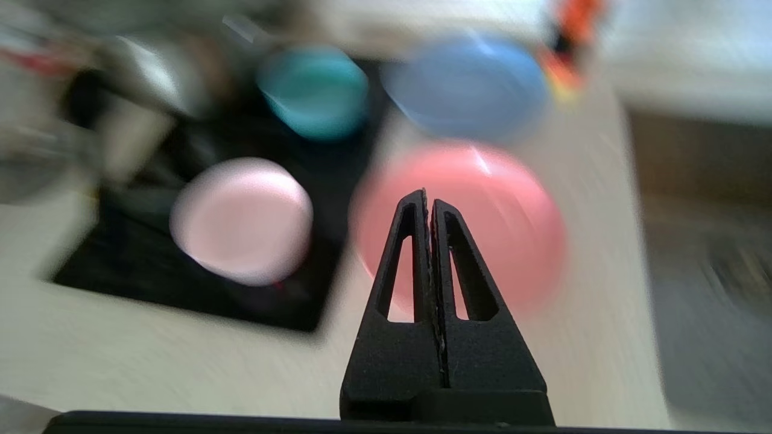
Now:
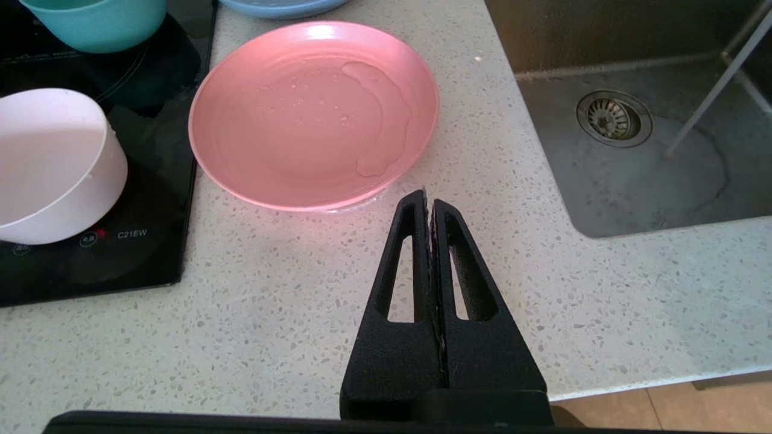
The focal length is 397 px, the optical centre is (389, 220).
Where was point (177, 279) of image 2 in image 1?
[313, 329]
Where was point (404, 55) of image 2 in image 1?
[541, 192]
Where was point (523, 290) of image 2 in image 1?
out of view
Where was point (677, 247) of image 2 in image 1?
out of view
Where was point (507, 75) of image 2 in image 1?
[632, 228]
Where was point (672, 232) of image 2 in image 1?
out of view
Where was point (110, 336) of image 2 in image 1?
[256, 356]
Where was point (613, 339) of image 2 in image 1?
out of view
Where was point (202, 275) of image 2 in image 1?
[331, 330]
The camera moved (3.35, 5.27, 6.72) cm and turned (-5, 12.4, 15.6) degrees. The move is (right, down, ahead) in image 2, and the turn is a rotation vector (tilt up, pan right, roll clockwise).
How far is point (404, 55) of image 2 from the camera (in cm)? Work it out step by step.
In image 1: (541, 192)
Lens distortion: small
With the camera's turn undone = (541, 192) rotated by (5, -12.4, -15.6) degrees = (434, 133)
Shift in y = 133 - 55 = 78 px
Pixels from centre = 133 - 220 = -87 px
Depth = (focal length * move down - pixels from centre * move ahead) / shift = (397 * 5.27 - (-87) * 6.72) / 78 = (2092.19 - (-584.64)) / 78 = 2676.83 / 78 = 34.3 cm
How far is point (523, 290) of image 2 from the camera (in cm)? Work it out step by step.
In image 1: out of view, so can't triangulate
Estimated depth ≈ 28.2 cm
